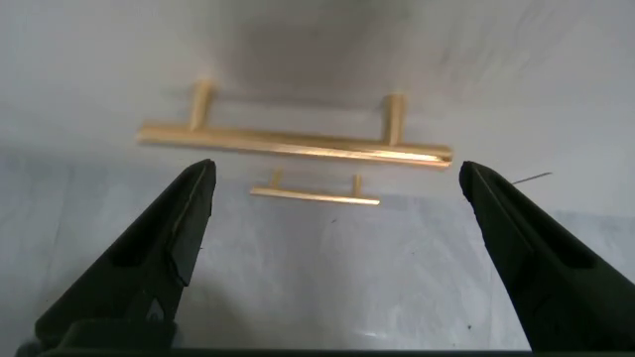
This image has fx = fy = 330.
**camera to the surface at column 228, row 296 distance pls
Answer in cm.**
It's 54.0 centimeters away.

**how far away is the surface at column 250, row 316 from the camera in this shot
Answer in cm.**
Roughly 53.0 centimeters from the viewpoint.

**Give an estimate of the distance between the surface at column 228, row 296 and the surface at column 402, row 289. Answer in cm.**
About 28.6 centimeters, straight-line.

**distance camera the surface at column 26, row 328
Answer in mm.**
It's about 555 millimeters away.

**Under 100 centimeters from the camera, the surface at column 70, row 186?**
yes

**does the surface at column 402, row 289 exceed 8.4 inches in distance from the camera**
yes

